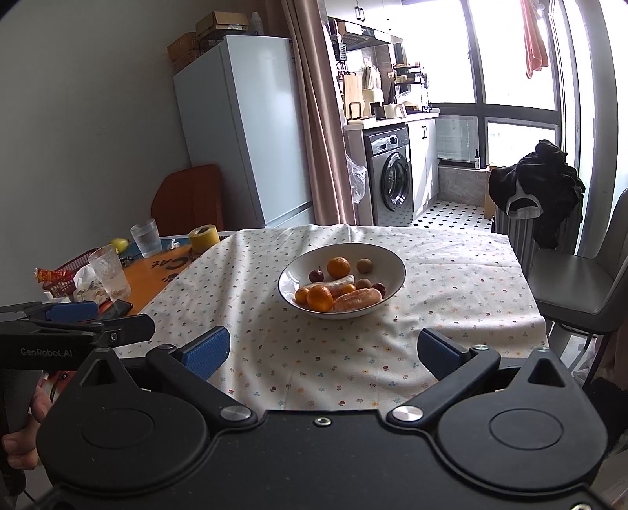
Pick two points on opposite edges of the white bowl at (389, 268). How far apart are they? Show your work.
Actual size ≈ 20.0 cm
Opposite edges: (278, 286), (405, 276)
Apparent size = √((405 - 278)² + (286 - 276)²) = 127 px
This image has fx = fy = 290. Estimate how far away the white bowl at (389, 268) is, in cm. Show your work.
Depth = focal length · actual size / apparent size = 290 · 20.0 / 127 = 45.7 cm
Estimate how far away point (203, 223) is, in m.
1.24
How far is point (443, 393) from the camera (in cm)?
6.3
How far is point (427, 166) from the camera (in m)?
2.44
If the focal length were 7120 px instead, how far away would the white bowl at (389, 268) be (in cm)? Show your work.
Depth = focal length · actual size / apparent size = 7120 · 20.0 / 127 = 1121.3 cm
